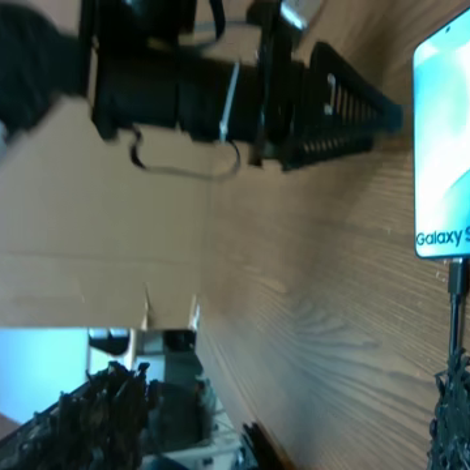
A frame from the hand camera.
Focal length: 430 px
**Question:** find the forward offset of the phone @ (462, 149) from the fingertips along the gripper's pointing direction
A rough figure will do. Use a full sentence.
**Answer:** To be level with the phone @ (462, 149), the gripper must still advance 19 centimeters.

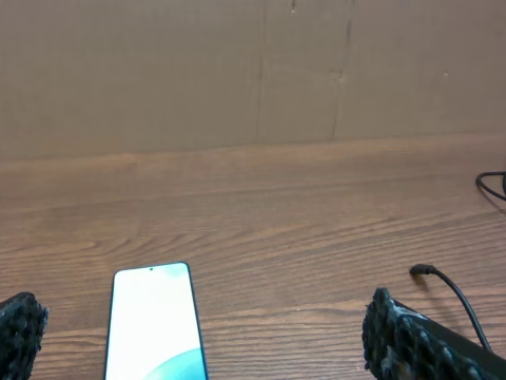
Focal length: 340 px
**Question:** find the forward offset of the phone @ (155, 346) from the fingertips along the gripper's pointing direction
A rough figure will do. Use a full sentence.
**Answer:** To be level with the phone @ (155, 346), the gripper must still advance 12 centimeters.

